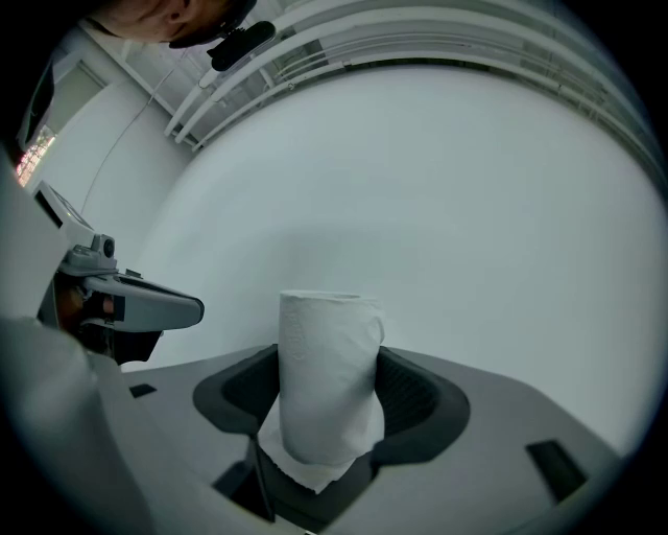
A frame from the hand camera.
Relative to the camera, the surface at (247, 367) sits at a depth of 69 millimetres.
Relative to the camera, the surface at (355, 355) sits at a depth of 87 millimetres.
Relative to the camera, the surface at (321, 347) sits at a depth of 86 millimetres.
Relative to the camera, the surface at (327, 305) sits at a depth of 89 millimetres.
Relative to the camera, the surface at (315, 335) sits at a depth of 87 millimetres.
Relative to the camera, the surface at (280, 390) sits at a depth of 95 millimetres.
